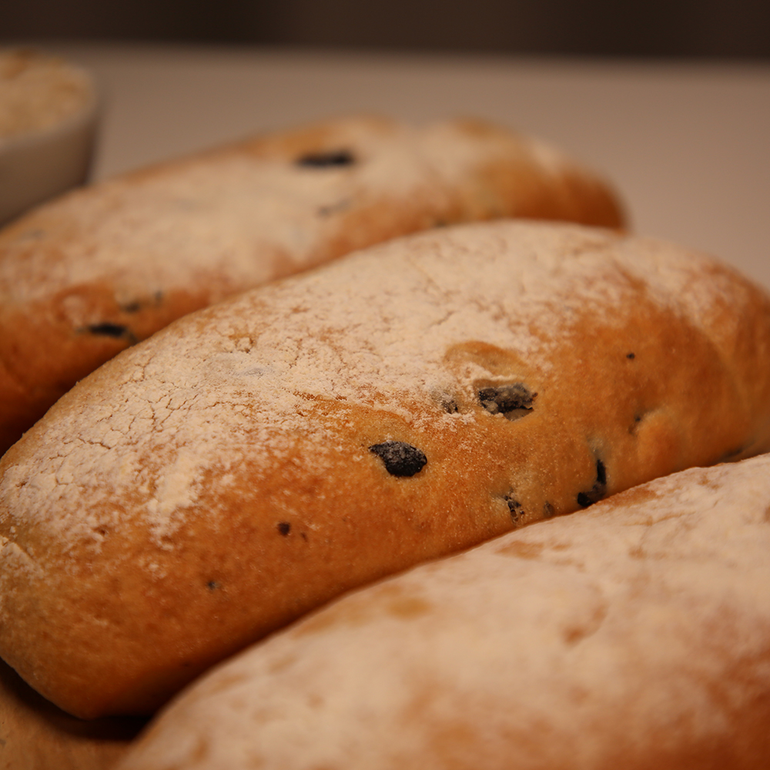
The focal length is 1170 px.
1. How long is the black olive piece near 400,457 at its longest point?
1.2 cm
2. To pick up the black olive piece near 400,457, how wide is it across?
0.7 cm
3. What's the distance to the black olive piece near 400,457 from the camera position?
24.9 cm
